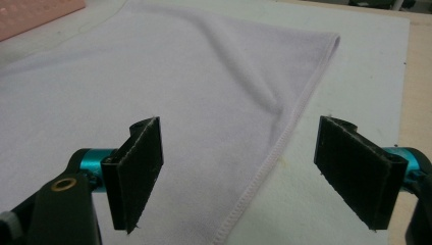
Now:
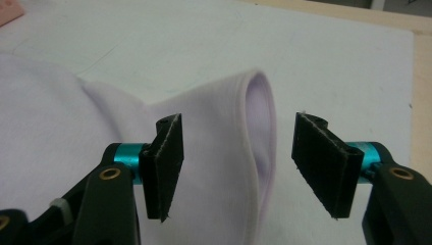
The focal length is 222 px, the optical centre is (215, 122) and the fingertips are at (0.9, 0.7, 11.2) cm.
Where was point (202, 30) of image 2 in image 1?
[232, 16]
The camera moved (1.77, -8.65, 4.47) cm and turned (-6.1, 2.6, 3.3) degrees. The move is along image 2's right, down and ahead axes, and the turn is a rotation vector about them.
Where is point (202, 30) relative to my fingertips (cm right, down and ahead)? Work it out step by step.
Match in image 1: (232, 16)
Lens distortion: small
Corrected for the turn = (232, 16) rotated by (6.1, -2.6, -3.3) degrees = (215, -15)
Shift in y = -15 - 30 = -45 px
Pixels from centre = -15 - 122 = -137 px
Depth = (focal length · move down - pixels from centre · move ahead) / shift = (222 · (-8.65) - (-137) · 4.47) / (-45) = (-1920.3 - (-612.39)) / (-45) = -1307.91 / (-45) = 29.1 cm
Right of the camera = (x - centre x) · depth / focal length = (202 - 215) · 29.1 / 222 = -1.7 cm
Down from the camera = (y - centre y) · depth / focal length = (30 - 122) · 29.1 / 222 = -12.1 cm
From the fingertips = (right, down, depth) - fingertips = (-1.7, -12.1, 29.1) - (0.9, 0.7, 11.2) = (-2.6, -12.8, 17.9) cm
If I closed now, would that point be between the fingertips? no
